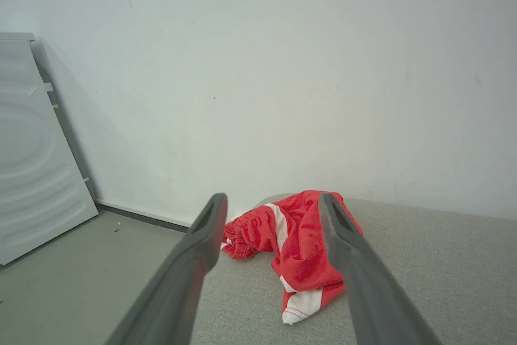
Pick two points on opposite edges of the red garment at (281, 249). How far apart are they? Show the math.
Actual span ≈ 17.4 cm
Edges: (266, 204), (305, 318)
Apparent span = √((305 - 266)² + (318 - 204)²) = 120 px
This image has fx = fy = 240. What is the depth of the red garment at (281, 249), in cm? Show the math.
Depth = focal length × actual span / apparent span = 240 × 17.4 / 120 = 34.8 cm
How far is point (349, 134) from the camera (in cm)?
58.4
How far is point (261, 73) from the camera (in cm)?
61.1
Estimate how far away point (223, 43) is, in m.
0.619
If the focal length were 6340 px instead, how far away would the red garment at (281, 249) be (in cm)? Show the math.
Depth = focal length × actual span / apparent span = 6340 × 17.4 / 120 = 919.3 cm
